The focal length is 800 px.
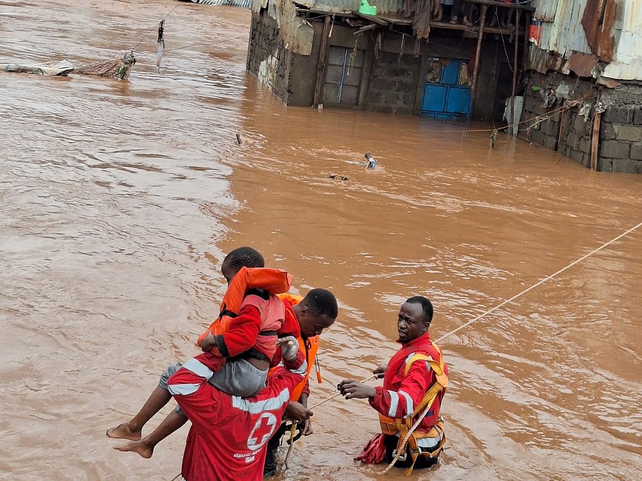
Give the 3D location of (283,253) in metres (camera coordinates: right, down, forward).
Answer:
(-0.41, 0.13, 8.58)

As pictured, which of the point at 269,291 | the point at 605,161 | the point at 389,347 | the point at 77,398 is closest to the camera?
the point at 269,291

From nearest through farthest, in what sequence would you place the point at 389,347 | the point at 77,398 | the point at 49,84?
1. the point at 77,398
2. the point at 389,347
3. the point at 49,84

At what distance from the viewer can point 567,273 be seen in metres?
8.91

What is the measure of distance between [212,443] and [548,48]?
51.9 feet

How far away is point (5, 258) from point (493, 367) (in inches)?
182

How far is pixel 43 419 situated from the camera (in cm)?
503

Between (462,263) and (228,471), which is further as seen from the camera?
(462,263)

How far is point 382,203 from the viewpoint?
11.0 meters

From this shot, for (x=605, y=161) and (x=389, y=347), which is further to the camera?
(x=605, y=161)

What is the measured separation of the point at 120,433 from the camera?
3489 millimetres

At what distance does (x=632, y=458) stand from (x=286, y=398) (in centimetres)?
300

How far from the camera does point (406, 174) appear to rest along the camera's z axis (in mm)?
13221

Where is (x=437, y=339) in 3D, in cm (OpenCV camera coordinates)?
(101, 86, 692)

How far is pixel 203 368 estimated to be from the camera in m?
3.16

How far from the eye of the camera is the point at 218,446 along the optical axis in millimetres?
3265

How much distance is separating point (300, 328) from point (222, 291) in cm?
358

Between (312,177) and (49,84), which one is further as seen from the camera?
(49,84)

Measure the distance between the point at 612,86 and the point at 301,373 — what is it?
12797 millimetres

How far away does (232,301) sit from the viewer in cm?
320

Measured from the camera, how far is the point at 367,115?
62.7ft

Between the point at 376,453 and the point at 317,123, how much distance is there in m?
12.8

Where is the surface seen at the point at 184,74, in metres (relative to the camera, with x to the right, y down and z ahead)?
(-3.89, -4.73, 22.68)
